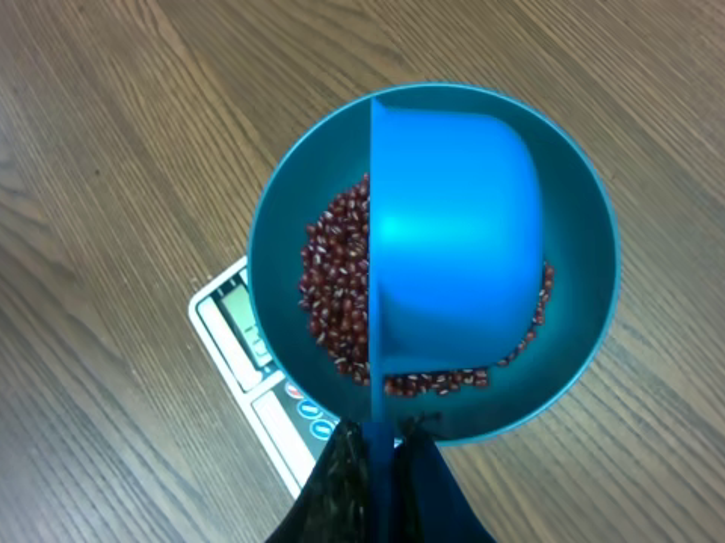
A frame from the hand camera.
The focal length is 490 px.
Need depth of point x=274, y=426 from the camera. 30.2 cm
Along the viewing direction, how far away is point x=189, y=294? 34.6 cm
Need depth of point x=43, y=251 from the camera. 37.2 cm
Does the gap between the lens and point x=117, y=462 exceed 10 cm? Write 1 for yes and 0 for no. 1
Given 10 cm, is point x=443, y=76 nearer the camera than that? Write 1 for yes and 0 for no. 0
